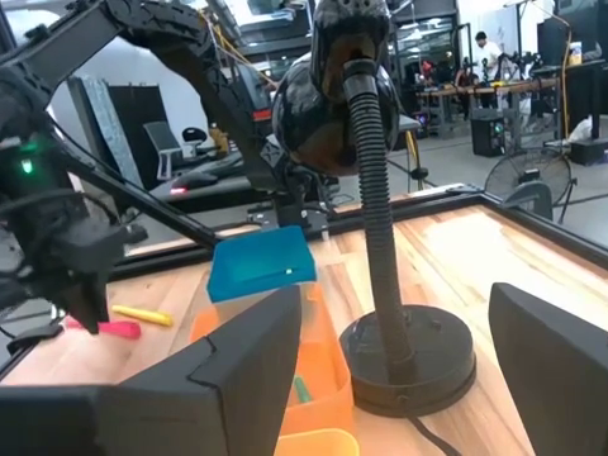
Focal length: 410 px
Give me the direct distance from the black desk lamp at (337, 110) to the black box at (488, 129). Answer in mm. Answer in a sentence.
Measured point to point, the black desk lamp at (337, 110) and the black box at (488, 129) are 4678 mm apart.
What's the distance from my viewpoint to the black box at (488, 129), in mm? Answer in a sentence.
The distance from the camera to the black box at (488, 129) comes out to 4665 mm.
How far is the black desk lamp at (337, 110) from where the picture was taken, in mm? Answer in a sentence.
In this image, the depth of the black desk lamp at (337, 110) is roughly 357 mm.
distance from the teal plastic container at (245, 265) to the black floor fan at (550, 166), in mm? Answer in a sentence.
The direct distance between the teal plastic container at (245, 265) and the black floor fan at (550, 166) works out to 2676 mm.
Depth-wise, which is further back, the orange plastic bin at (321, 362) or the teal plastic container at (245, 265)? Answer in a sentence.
Given the orange plastic bin at (321, 362) and the teal plastic container at (245, 265), the farther one from the lens is the teal plastic container.
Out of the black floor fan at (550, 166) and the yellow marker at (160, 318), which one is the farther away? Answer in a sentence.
Of the black floor fan at (550, 166) and the yellow marker at (160, 318), the more remote from the camera is the black floor fan.
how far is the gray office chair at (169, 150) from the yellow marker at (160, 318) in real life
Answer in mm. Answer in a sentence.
The direct distance between the yellow marker at (160, 318) and the gray office chair at (169, 150) works out to 5471 mm.
